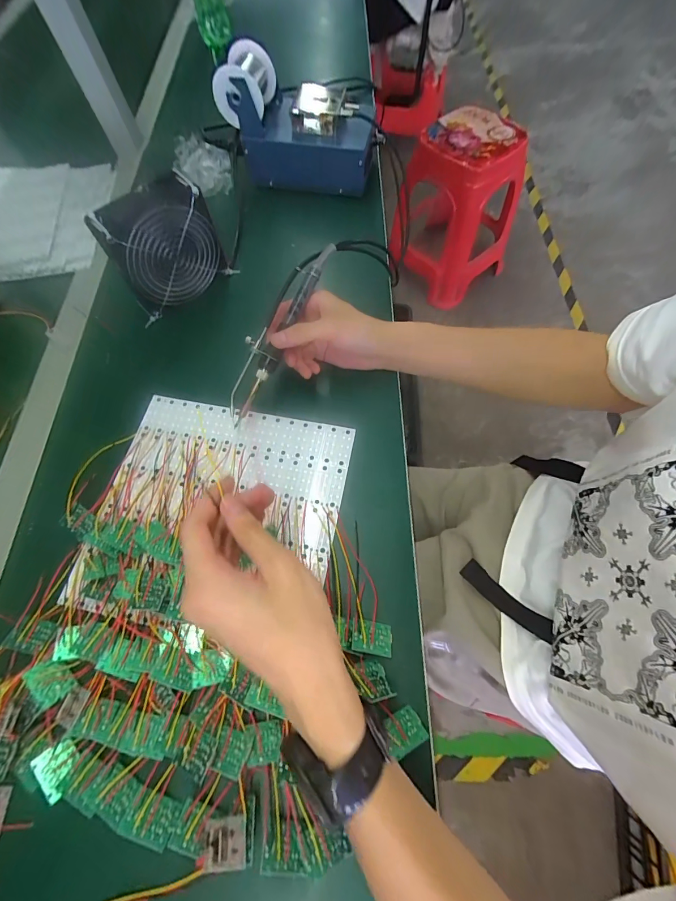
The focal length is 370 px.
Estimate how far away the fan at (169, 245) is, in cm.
43.4
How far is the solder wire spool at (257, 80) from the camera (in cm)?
48.1
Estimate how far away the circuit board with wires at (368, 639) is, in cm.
31.6
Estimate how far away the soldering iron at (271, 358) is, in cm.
39.0
